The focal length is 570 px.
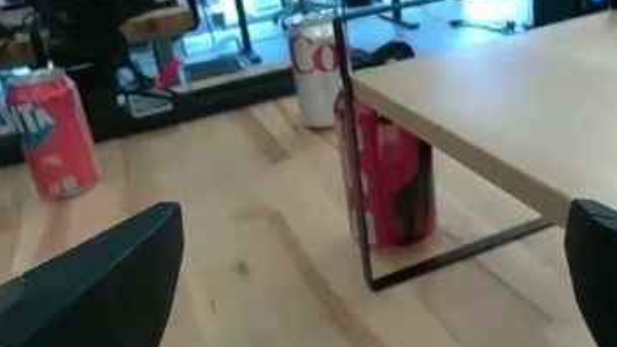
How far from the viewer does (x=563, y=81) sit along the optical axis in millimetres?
267

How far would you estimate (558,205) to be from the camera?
17.9cm

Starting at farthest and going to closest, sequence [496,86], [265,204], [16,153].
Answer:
[16,153] → [265,204] → [496,86]

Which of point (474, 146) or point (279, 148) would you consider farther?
point (279, 148)

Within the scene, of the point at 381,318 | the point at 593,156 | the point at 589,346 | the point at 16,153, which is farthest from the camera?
the point at 16,153

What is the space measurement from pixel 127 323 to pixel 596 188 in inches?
6.07

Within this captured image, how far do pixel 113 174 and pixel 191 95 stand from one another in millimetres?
192

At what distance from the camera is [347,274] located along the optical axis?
404 millimetres

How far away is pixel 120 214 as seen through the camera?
1.833ft

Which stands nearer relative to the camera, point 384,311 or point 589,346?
point 589,346

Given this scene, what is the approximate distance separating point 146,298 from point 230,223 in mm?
412

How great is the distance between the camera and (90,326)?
0.075m

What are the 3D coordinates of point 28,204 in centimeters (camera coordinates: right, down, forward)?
(-29.8, 3.2, 62.0)

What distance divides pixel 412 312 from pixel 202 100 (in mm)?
509

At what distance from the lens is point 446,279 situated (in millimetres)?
379

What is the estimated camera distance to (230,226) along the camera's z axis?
0.494 metres

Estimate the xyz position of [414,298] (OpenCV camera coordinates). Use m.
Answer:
(0.069, 0.081, 0.370)

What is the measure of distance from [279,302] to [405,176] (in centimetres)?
12.2

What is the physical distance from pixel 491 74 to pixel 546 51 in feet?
0.149

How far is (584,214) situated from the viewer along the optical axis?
109 mm

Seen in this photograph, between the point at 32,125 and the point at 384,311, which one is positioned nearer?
the point at 384,311

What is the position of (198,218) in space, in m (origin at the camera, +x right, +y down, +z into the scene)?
(-0.098, 0.039, 0.518)

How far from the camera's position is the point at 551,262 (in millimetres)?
370
